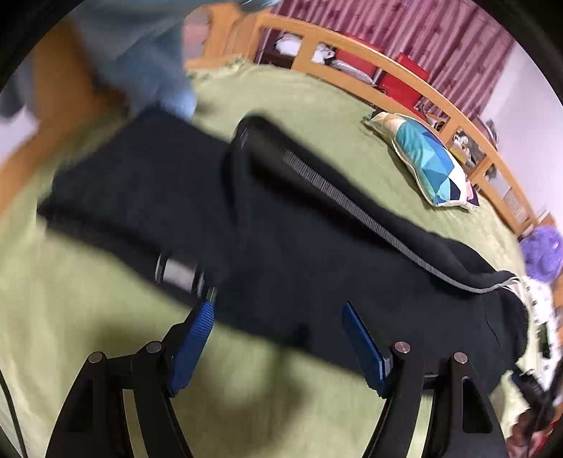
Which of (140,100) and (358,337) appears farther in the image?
(140,100)

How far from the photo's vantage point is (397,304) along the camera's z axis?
202 mm

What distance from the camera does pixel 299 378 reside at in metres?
0.139

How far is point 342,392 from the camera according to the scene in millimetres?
138

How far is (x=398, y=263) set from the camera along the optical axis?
8.94 inches

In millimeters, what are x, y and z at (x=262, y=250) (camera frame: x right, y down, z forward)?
(-16, 19, 194)

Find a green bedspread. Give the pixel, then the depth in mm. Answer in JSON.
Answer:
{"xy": [317, 101], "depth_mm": 574}

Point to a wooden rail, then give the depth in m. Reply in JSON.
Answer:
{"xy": [406, 78], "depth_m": 0.580}

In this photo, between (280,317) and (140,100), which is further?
(140,100)

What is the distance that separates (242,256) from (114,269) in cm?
11.6

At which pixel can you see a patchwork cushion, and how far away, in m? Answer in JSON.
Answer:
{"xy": [428, 165], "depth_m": 0.398}

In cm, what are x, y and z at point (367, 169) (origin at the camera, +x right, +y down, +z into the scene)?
(16.5, -11.6, 38.8)

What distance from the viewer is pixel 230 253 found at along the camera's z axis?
0.597 feet

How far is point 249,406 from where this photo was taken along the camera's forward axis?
0.116 m

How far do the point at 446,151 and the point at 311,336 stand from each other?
0.575 m

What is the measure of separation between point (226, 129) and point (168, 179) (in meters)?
0.161

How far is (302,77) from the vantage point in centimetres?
67.0

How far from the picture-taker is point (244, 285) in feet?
0.566

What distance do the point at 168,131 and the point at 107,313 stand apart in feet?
0.760
